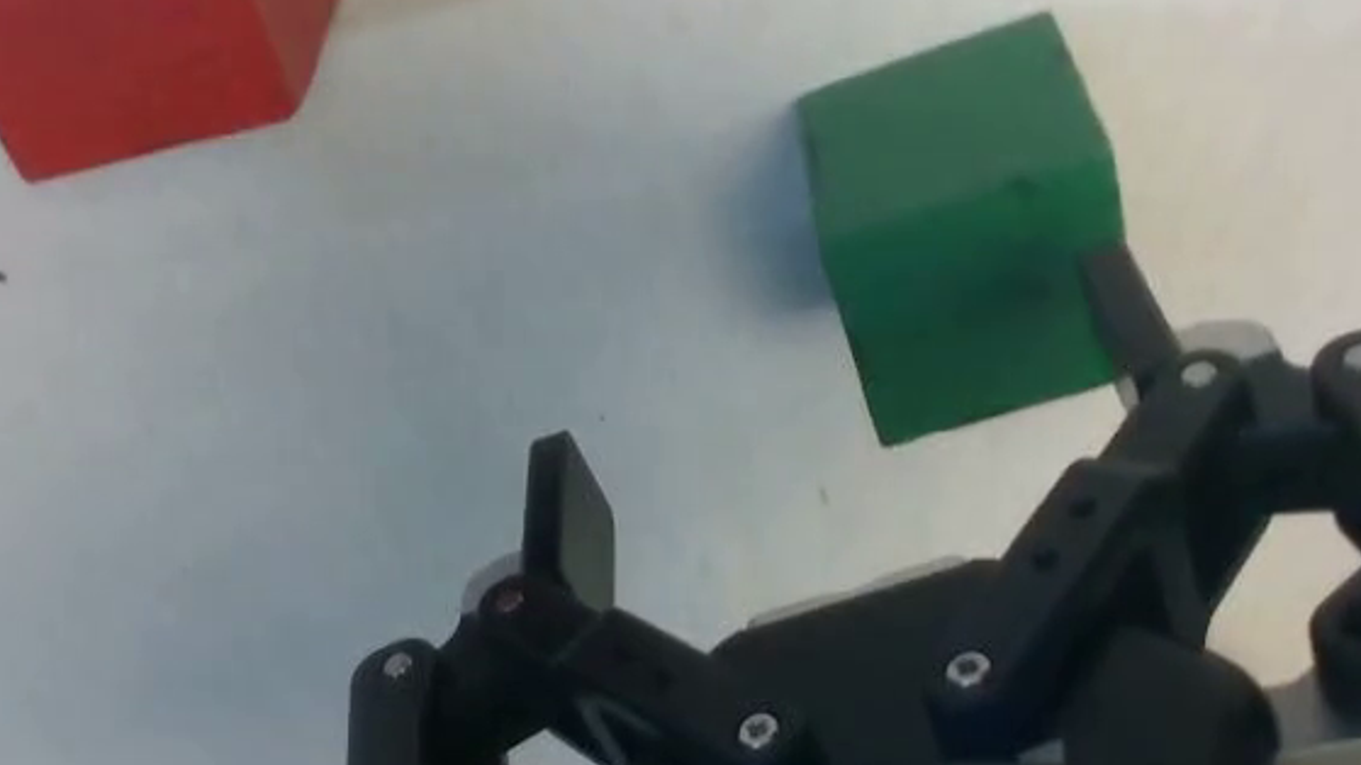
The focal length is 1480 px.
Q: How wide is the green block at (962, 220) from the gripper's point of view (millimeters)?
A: It's about 48mm across.
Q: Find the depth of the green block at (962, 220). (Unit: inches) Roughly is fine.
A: 10in or so.
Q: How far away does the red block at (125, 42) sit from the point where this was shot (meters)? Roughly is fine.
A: That's 0.22m.
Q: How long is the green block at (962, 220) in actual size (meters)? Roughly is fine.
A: Maybe 0.07m.
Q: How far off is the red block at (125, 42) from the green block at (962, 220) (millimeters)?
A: About 134mm, straight-line.
